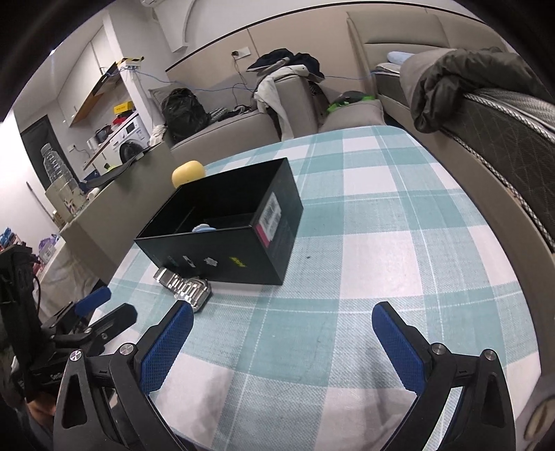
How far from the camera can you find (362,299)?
16.0 centimetres

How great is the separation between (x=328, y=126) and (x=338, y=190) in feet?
4.15

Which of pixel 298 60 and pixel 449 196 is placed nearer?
pixel 449 196

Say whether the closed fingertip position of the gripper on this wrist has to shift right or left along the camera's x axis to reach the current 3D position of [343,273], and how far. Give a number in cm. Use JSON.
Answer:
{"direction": "right", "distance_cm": 5.1}

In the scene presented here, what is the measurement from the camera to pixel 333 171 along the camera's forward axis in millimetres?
317

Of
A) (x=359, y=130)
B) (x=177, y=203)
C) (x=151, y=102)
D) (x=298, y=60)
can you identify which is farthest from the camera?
(x=151, y=102)

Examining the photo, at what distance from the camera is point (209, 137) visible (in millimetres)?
1318

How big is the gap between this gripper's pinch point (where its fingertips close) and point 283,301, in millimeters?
56

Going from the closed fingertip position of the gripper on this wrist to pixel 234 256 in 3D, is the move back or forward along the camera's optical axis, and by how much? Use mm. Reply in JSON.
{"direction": "forward", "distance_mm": 49}

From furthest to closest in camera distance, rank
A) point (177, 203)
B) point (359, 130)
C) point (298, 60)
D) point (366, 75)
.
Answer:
1. point (366, 75)
2. point (298, 60)
3. point (359, 130)
4. point (177, 203)

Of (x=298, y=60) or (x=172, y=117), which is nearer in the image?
(x=298, y=60)

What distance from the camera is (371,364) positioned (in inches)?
4.76

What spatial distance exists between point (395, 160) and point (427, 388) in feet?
1.10

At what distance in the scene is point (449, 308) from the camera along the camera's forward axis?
0.12m

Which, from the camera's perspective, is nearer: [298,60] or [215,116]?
[298,60]

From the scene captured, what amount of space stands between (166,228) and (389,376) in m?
0.29

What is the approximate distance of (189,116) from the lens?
133.9 centimetres

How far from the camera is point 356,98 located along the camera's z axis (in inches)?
50.08

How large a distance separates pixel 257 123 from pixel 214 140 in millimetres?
339

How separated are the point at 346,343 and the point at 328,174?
9.86 inches

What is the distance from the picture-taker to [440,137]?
1.860 ft

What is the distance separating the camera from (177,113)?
1.29m

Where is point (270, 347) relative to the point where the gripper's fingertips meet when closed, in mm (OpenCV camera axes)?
(-12, 48, 24)

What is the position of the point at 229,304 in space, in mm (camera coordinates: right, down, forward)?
(-52, 62, 196)

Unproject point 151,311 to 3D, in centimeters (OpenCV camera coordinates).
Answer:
(-16.6, 8.9, 21.9)

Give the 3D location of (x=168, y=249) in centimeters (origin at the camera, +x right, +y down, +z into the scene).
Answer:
(-12.3, 1.0, 20.3)

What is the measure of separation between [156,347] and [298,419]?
0.11 metres
